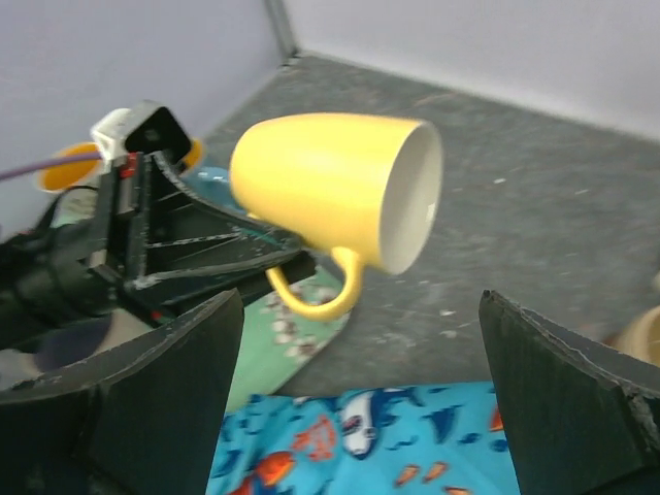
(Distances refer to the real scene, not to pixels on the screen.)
How far apart, point to point, are the spot at (x=331, y=366) and the spot at (x=488, y=279)?
19.3cm
Distance of the spot at (x=488, y=279) from the lens?
47.7cm
depth of the spot at (x=230, y=436)
40.8cm
Give the 3D distance separating the spot at (x=79, y=138) and the spot at (x=333, y=44).
45.6cm
